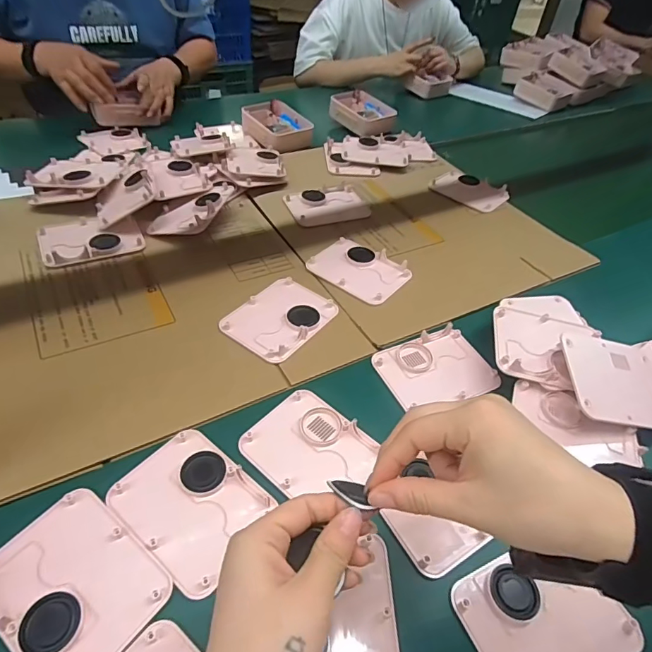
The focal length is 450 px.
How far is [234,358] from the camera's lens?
504mm

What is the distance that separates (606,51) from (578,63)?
0.284 metres

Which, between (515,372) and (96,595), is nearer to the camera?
(96,595)

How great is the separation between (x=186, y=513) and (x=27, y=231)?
1.556 feet

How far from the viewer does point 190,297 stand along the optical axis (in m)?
0.568

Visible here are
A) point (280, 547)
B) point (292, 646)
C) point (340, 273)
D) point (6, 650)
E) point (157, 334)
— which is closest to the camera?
point (292, 646)

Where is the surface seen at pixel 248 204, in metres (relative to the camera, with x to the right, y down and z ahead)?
(-0.126, -0.196, 0.735)

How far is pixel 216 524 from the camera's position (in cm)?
38.1

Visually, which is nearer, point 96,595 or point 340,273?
point 96,595

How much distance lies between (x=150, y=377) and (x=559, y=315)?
1.533ft

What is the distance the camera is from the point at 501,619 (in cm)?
34.8

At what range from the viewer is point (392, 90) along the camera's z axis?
1.330 m

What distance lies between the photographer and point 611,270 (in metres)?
0.768

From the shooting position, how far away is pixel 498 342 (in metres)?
0.503

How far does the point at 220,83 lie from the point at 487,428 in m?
2.706

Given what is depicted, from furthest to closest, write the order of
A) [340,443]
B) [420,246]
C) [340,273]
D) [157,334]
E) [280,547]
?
[420,246] > [340,273] > [157,334] > [340,443] > [280,547]

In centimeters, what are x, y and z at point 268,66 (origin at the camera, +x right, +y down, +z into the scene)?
(-31.0, -140.0, 245.2)

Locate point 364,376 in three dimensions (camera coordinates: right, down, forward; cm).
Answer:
(4.3, 5.6, 50.7)

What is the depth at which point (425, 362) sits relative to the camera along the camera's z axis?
527 millimetres

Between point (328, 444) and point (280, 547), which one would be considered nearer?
point (280, 547)

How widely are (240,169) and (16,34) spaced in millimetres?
601

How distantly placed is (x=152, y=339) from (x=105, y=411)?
99 millimetres

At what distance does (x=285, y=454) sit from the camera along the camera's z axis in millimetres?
429
